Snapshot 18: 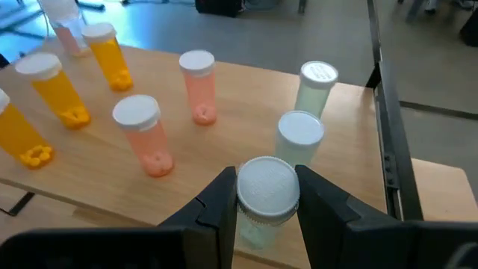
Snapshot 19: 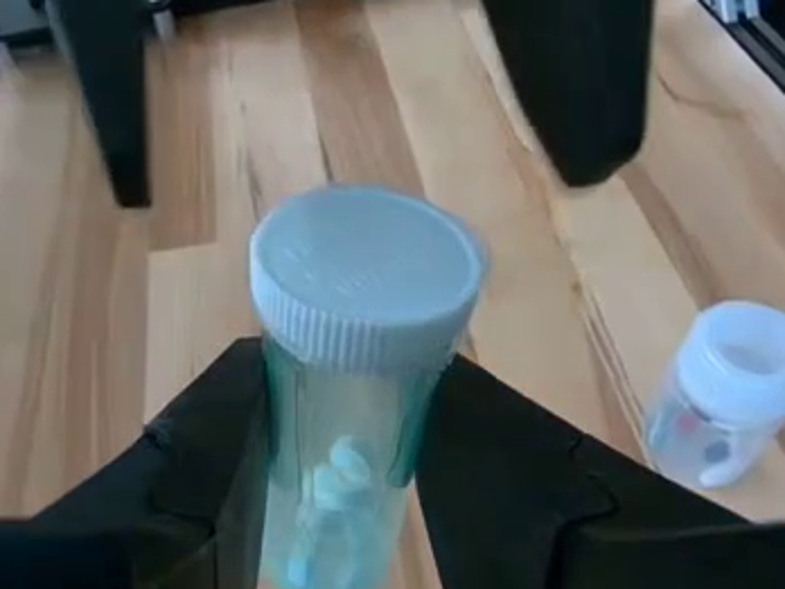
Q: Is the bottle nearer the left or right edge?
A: Right
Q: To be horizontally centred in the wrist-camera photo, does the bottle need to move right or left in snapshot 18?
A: Right
